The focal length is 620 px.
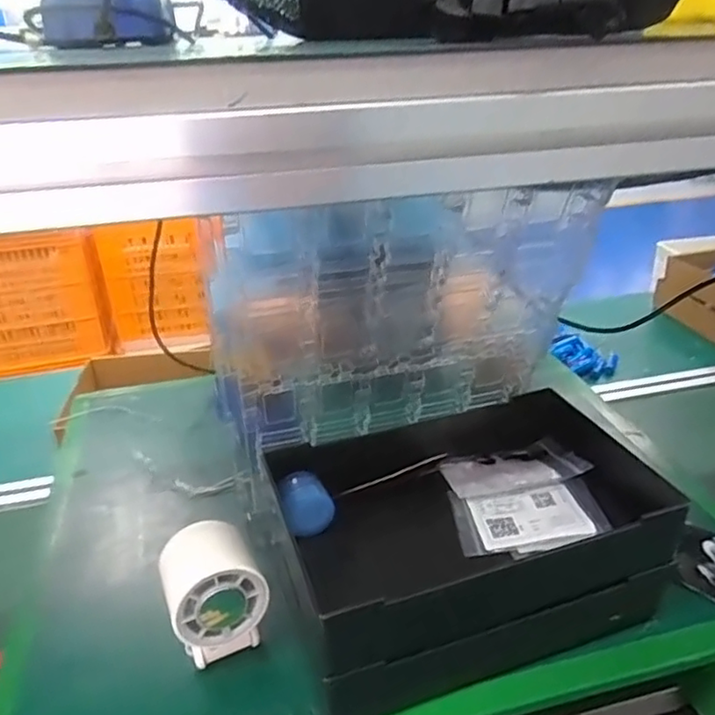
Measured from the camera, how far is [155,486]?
609 mm

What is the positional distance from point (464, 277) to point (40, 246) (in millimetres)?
1537

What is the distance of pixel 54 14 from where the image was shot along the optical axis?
0.441 meters

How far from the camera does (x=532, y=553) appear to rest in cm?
43.3

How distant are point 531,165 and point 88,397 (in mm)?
776

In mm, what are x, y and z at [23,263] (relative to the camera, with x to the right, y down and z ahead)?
(-882, -249, 1648)

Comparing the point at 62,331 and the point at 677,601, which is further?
the point at 62,331

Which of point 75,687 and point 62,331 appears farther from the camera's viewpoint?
point 62,331

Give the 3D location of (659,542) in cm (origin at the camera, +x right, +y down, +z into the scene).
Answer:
(20.7, 12.7, 42.8)

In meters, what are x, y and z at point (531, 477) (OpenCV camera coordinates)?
(0.139, 0.095, 0.498)

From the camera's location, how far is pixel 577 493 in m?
0.486

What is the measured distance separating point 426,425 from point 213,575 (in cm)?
24.0

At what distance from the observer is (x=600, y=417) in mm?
689

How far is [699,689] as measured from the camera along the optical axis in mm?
492

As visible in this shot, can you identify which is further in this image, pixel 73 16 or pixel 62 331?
pixel 62 331

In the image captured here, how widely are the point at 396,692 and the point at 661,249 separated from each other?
2587 millimetres

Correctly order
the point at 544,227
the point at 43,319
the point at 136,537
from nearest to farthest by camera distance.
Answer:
the point at 544,227 → the point at 136,537 → the point at 43,319

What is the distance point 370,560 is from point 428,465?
0.103 m

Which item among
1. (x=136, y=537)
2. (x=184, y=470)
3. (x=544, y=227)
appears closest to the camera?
(x=544, y=227)

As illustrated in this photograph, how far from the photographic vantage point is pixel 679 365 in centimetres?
104.9

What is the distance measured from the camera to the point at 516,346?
49.4 centimetres

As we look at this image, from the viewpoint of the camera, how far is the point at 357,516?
0.462m

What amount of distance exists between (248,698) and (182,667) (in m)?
0.057
